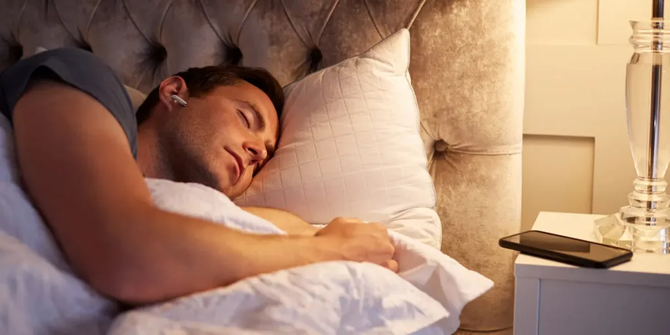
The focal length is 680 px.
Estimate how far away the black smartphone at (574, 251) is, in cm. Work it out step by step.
Edge pixels: (503, 237), (625, 262)
Physical size across the view ≈ 21.9 cm
Apparent size = √((625 - 503)² + (262 - 237)²) = 125 px
Distance from the camera = focal length × physical size / apparent size = 680 × 21.9 / 125 = 119.1 cm
